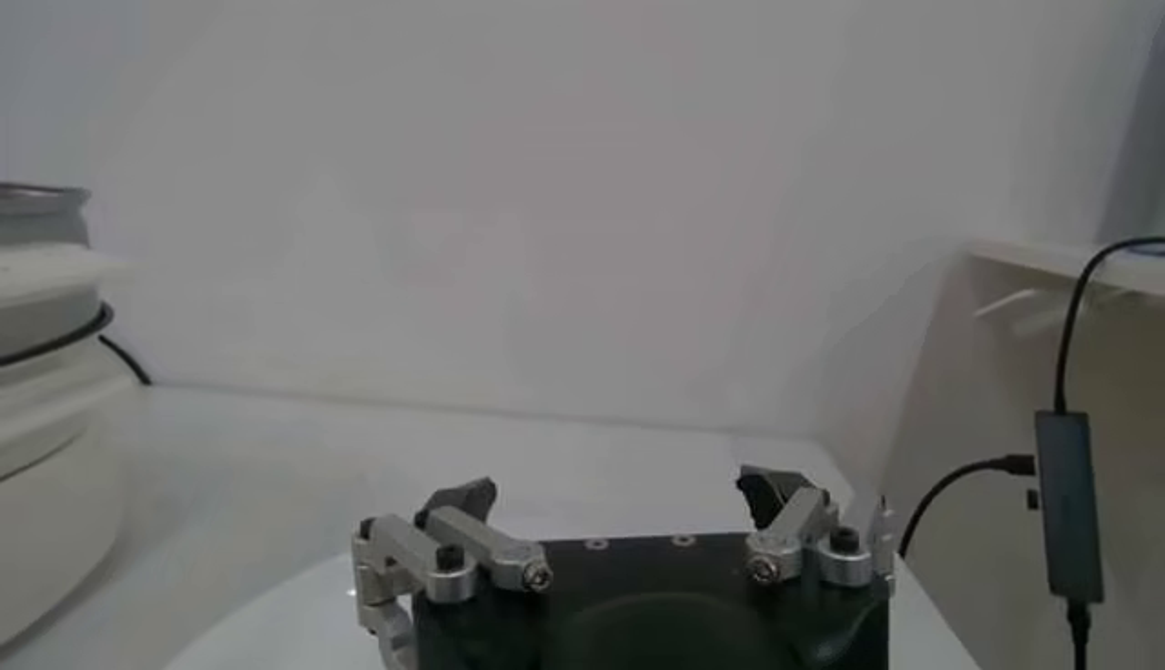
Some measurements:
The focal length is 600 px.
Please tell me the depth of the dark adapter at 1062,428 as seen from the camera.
about 390 millimeters
